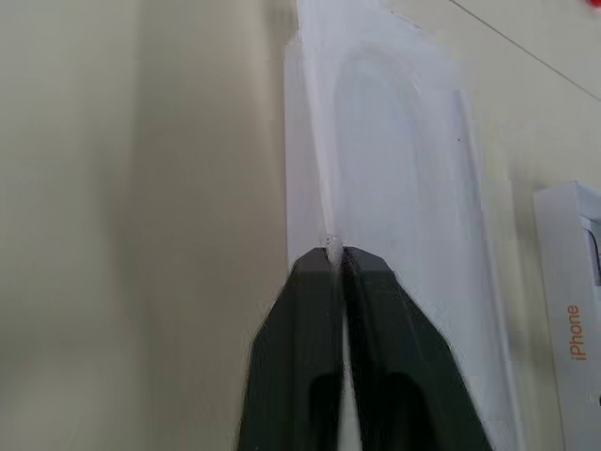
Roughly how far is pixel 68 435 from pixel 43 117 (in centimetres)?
8.1

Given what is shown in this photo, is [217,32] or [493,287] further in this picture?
[493,287]

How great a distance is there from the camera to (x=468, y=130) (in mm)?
208

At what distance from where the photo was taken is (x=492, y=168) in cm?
22.5

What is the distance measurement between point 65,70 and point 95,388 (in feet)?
0.286

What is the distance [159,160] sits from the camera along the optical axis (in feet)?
0.373

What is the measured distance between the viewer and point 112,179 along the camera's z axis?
0.105 m

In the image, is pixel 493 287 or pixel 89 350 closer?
pixel 89 350

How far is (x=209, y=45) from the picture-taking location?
133 mm

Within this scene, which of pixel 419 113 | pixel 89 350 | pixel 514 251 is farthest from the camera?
pixel 514 251

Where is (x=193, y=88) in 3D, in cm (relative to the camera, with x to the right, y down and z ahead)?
(-3.6, -4.7, 12.6)

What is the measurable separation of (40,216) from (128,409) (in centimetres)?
5.4

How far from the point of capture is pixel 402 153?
0.537 feet

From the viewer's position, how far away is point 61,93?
0.102 meters

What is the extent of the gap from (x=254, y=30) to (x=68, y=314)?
121 millimetres

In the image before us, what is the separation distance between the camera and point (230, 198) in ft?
0.406

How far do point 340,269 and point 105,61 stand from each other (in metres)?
0.094

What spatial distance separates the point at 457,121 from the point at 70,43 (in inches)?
7.03

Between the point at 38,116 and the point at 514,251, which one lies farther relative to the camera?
the point at 514,251

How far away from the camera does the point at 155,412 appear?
0.320ft

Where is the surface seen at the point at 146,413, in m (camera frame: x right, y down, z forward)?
(-0.041, 0.049, 0.096)

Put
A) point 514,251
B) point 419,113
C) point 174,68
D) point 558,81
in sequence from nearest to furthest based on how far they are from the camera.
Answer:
point 174,68 → point 419,113 → point 514,251 → point 558,81

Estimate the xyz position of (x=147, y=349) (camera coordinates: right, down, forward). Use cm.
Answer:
(-4.1, 3.3, 10.0)
